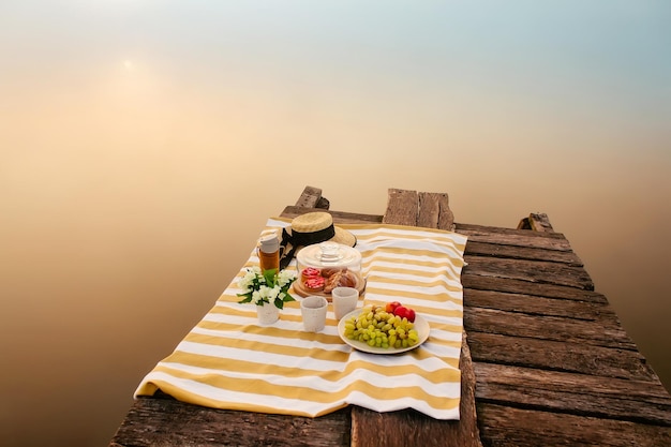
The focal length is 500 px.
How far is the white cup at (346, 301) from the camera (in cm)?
171.8
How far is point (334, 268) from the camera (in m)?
1.990
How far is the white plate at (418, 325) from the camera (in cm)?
158.3
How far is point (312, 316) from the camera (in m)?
1.654
